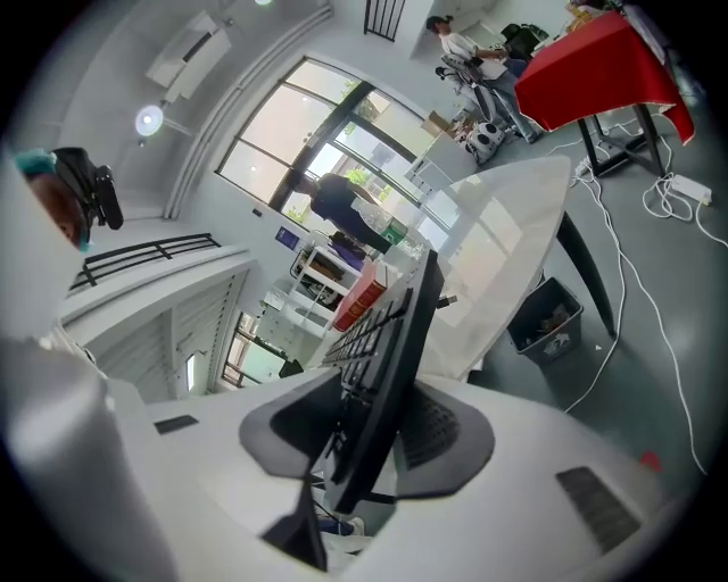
The estimated depth of the surface at (222,324) from the camera is 3.54 m.
The surface at (248,207) and the surface at (338,276) are 2.37 m apart.
The surface at (491,161) lies at roughly 1.72 m from the camera.
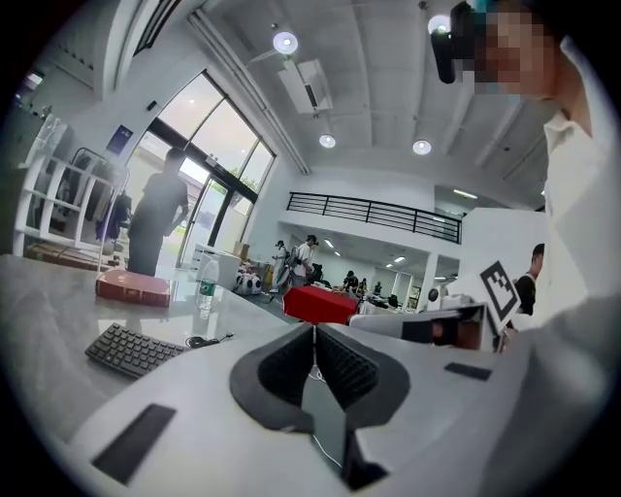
The estimated depth of the surface at (405,123) from the camera is 2.97 m.
The surface at (203,225) and the surface at (279,114) are 3.84 m apart.
The surface at (383,122) lies at roughly 3.22 m from the camera.
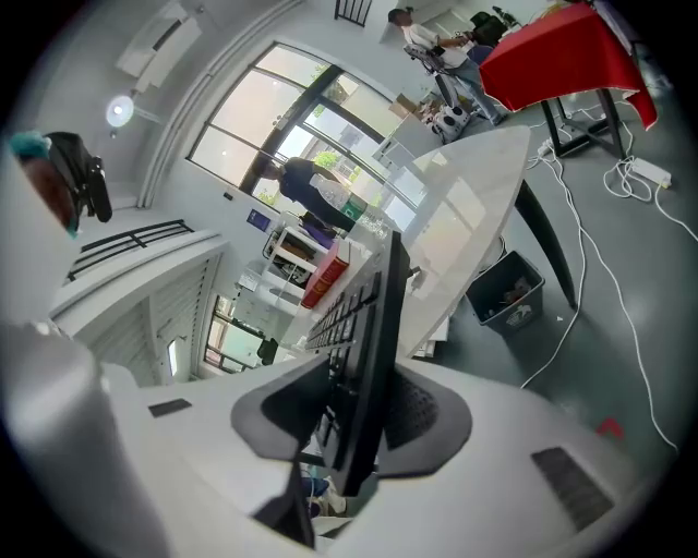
The estimated depth of the surface at (308,189) from the camera is 1.34 m.
The surface at (293,262) and the surface at (308,189) are 0.95 m apart.
The surface at (293,262) lies at roughly 1.99 m from the camera.
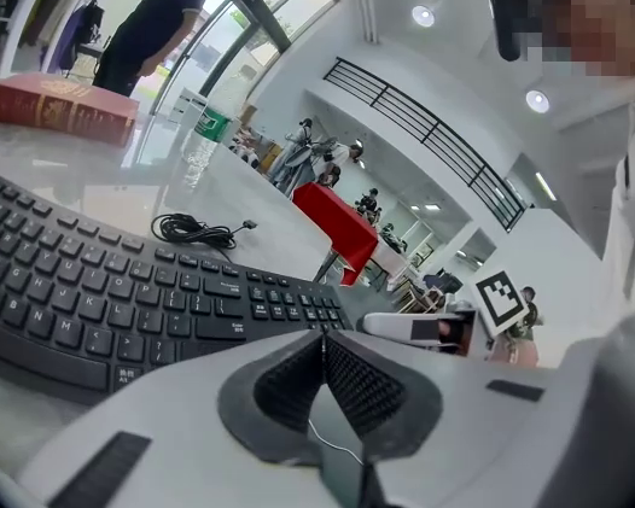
The estimated depth of the surface at (470,118) from the camera is 2.67 m.
The surface at (216,109) and the surface at (271,129) are 4.38 m apart.
The surface at (271,129) lies at roughly 3.65 m from the camera.
